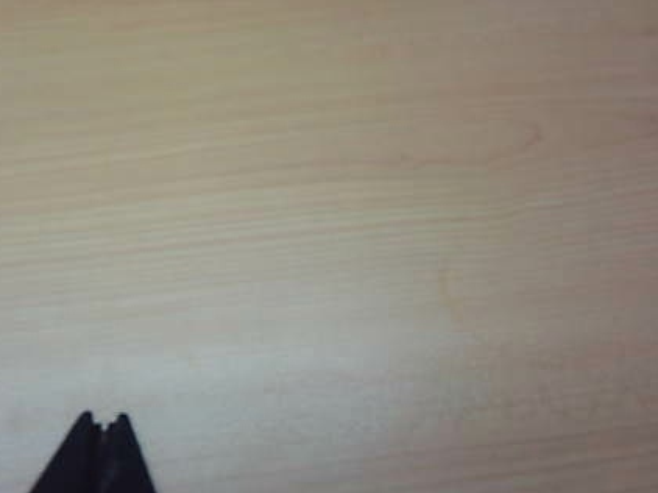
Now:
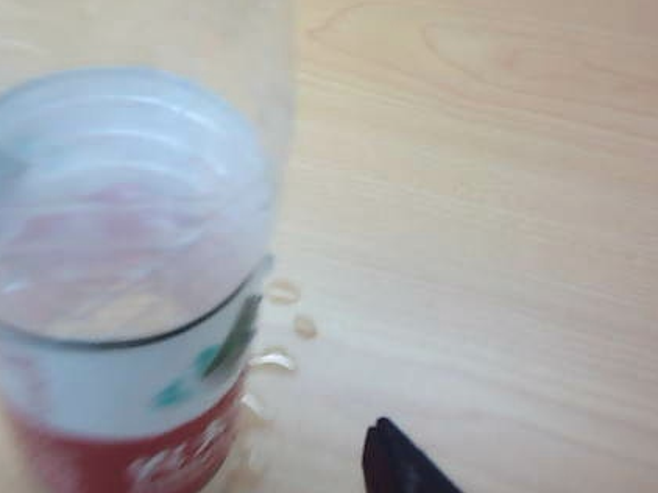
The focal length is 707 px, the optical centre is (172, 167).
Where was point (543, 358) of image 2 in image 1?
out of view
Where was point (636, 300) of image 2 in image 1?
[24, 106]
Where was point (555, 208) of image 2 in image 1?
out of view
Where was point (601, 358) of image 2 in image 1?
out of view
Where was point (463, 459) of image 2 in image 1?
out of view
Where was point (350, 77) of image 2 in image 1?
out of view
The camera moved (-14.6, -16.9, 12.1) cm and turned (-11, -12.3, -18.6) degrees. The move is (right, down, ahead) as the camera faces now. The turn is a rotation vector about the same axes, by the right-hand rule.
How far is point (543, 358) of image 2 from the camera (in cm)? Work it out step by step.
In image 1: out of view, so can't triangulate
Estimated depth ≈ 25.0 cm
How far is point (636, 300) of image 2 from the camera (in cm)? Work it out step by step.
In image 1: (24, 106)
Lens distortion: small
Without the rotation = (24, 106) rotated by (11, 12.3, 18.6) degrees = (223, -52)
Disparity in x = 223 − 636 = -413 px
Pixels from centre = 223 − 172 = 51 px
Depth = (focal length × move right − pixels from centre × move ahead) / disparity = (707 × (-14.6) − 51 × 12.1) / (-413) = (-10322.2 − 617.1) / (-413) = -10939.3 / (-413) = 26.5 cm
